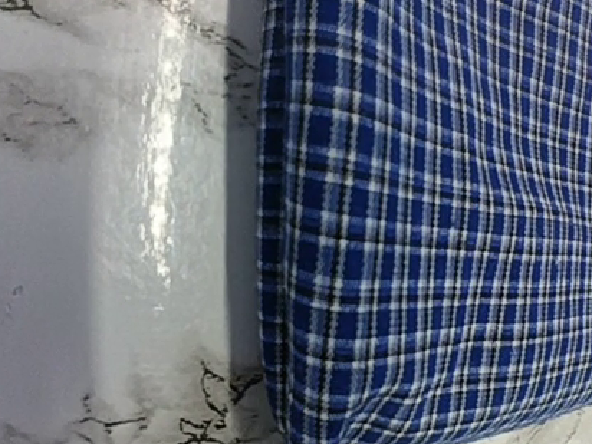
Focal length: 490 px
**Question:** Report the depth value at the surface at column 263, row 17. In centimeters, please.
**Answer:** That's 9.0 centimeters.

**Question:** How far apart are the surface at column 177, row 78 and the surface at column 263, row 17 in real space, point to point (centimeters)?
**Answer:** The distance is about 2.1 centimeters.

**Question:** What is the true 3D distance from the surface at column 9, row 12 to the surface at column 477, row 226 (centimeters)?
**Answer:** It comes to 10.4 centimeters.

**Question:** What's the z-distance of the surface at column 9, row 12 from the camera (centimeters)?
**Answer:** Maybe 7.1 centimeters.

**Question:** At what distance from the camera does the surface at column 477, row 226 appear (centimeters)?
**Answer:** 10.1 centimeters, roughly.

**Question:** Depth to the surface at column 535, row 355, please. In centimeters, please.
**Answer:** Maybe 11.2 centimeters.

